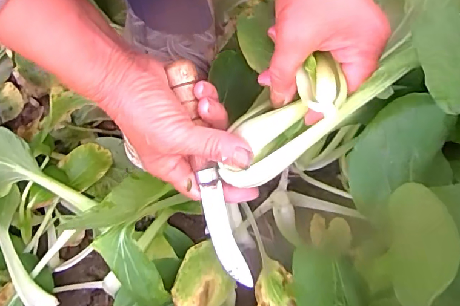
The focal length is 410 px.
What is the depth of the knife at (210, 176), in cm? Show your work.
Opposite edges: (180, 60), (241, 285)
Real size across the line of sight: about 17.6 cm
Size in pixels = sqrt((241 - 180)^2 + (285 - 60)^2) = 233 px
Depth = focal length * real size / size in pixels = 410 * 17.6 / 233 = 31.0 cm
